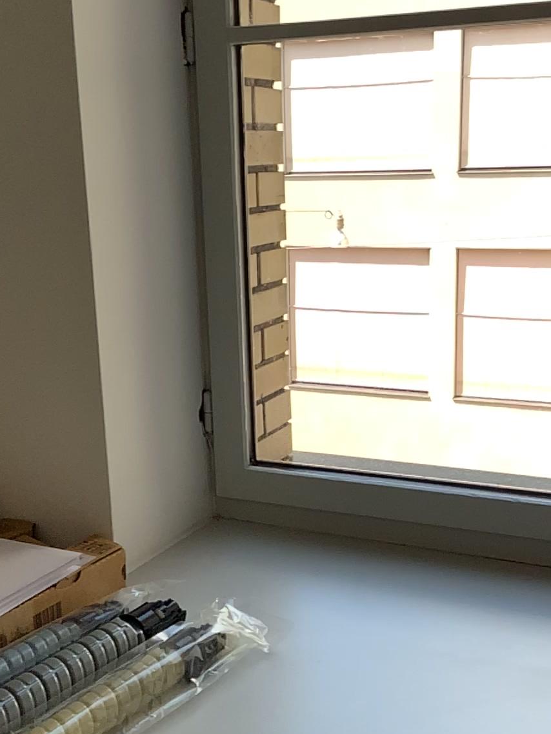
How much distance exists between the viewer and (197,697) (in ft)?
3.93

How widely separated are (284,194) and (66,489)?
1.64 m

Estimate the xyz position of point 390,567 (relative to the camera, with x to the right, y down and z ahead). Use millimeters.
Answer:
(178, 309, 1579)

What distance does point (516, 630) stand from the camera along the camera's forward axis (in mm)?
1360

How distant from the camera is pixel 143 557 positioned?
63.6 inches

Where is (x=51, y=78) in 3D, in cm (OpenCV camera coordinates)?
(-30, -39, 141)

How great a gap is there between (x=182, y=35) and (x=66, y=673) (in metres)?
0.98

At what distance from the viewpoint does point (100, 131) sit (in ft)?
4.77

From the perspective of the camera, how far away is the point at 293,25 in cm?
151

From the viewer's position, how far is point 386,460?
2084 millimetres

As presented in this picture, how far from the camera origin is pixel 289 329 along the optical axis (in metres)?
2.07

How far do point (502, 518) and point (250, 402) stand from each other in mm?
488

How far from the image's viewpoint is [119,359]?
1.55 meters

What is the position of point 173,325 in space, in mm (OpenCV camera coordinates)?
(-166, -67, 1669)

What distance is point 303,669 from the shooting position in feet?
4.14

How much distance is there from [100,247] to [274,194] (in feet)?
1.70
